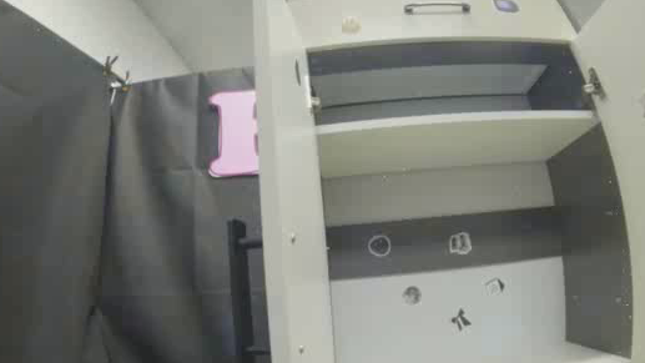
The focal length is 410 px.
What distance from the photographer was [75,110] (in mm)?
1063

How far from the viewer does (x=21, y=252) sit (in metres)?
0.724

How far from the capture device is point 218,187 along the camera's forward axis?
111.8 centimetres

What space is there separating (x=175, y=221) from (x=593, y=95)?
3.508ft

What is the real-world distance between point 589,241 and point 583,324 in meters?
0.196

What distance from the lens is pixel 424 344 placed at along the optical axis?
28.76 inches

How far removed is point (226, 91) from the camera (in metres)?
1.285

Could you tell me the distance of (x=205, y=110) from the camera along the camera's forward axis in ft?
3.973

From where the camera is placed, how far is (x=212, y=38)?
2.971 m

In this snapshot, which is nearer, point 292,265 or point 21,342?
point 292,265

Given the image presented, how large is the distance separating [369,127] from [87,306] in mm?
888

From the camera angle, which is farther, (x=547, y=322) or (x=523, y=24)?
(x=547, y=322)

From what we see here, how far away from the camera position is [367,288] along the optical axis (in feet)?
2.541

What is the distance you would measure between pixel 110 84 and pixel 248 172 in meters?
0.691

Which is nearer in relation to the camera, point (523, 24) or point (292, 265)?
point (292, 265)

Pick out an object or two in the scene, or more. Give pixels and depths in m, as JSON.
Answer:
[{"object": "tall pale cabinet", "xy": [439, 13], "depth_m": 0.618}]

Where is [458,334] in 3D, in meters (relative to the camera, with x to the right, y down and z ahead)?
(0.288, 0.346, 0.730)

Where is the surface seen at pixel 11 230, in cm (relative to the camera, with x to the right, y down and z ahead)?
(-71.4, 10.2, 71.2)
